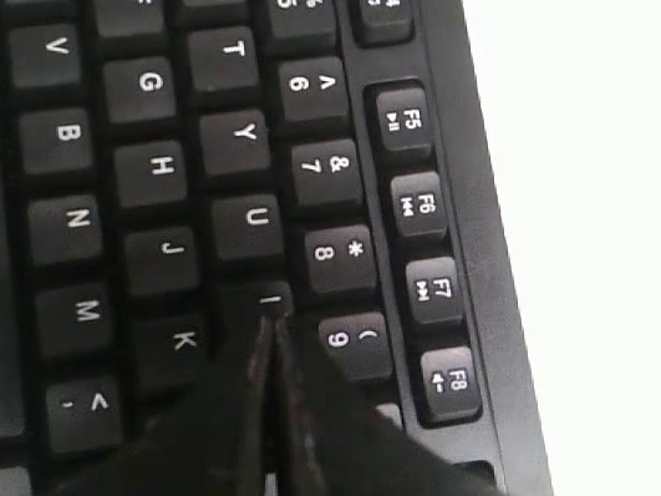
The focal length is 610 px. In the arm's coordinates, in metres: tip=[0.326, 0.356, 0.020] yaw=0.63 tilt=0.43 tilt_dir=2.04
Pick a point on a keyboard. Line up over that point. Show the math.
Keyboard: at (169, 146)
Going straight down, the gripper lands at: (266, 382)
Offset right in the image ≈ -0.023 m
Offset up in the image ≈ 0.050 m
Image right, in the arm's axes = (cos(yaw), sin(yaw)) = (cos(0.63), sin(0.63)) = (0.808, 0.589)
Image up, in the arm's axes = (-sin(yaw), cos(yaw)) = (-0.589, 0.808)
Move = offset right × image right + offset up × image up = -0.023 × (0.808, 0.589) + 0.050 × (-0.589, 0.808) = (-0.048, 0.027) m
Target = tip + move = (0.326, 0.356) + (-0.048, 0.027) = (0.278, 0.383) m
Length of the move = √((-0.048)² + 0.027²) = 0.055 m
Already lined up (within 0.02 m)? 0.055 ≥ 0.02, so no
